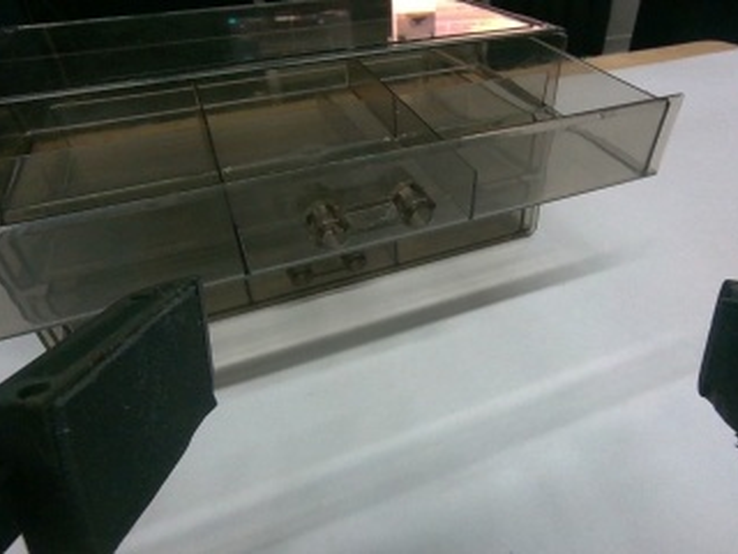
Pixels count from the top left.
**What's the distance to point (526, 264) from the camera position? Roughly is fine. Tell me briefly.**
The distance from the camera to point (526, 264) is 25 cm.

**How distant is point (526, 264) from the small handle at pixel (367, 215)? Roughly is fine. Use a full sentence.**
The real-world distance between the small handle at pixel (367, 215) and point (526, 264) is approximately 14 cm.

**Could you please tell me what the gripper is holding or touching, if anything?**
The gripper does not appear to be holding anything, as the space between its fingers is empty.

**Camera distance of point (8, 75)? Roughly is fine. Tell me briefly.**
Along the camera's viewing axis, point (8, 75) is 21 cm out.

**I want to know how far the small handle at pixel (367, 215) is from the camera. Roughly is fine. Use a full sentence.**
The camera is separated from the small handle at pixel (367, 215) by 14 cm.

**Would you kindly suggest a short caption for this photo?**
Clear drawer unit with an open drawer

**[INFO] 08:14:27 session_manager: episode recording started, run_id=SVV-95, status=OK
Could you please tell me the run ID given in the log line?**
SVV-95

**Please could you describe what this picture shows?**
A smoky, see-through plastic drawer unit stands on a white surface with its upper drawer pulled out, while two dark gripper fingers appear at the left and right edges.

